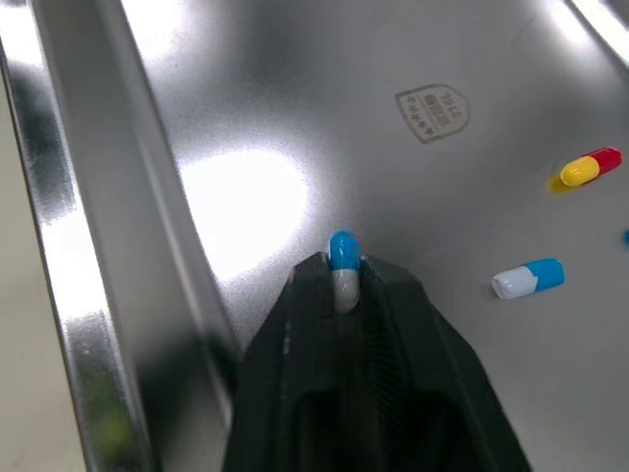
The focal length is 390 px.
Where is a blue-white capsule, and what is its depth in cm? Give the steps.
Pixel: (346, 250)
Endpoints: (345, 232), (345, 312)
Size in pixels = 312 − 232 = 80 px
Real size ≈ 2.2 cm
Distance from the camera = focal length × real size / size in pixels = 390 × 2.2 / 80 = 10.7 cm
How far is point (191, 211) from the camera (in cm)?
10.6
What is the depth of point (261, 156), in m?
0.113
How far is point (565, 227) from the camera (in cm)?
11.4
